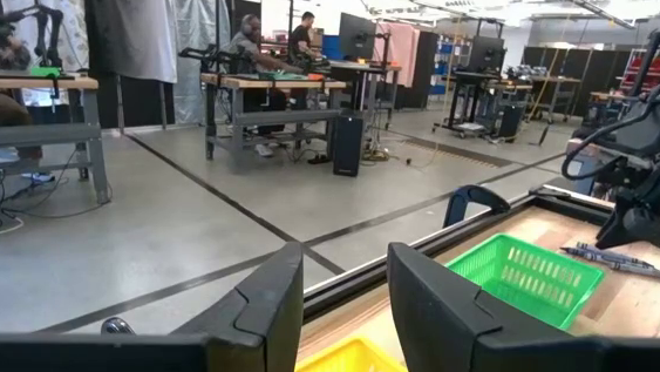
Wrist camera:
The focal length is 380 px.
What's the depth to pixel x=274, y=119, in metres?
Depth: 3.450 metres.
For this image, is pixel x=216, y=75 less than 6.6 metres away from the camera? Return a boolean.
true
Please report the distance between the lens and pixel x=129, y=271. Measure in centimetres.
Pixel x=129, y=271 sits about 190.4 centimetres away.
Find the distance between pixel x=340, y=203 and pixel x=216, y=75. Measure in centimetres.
About 163.3 centimetres apart.
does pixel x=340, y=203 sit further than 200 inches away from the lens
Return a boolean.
false
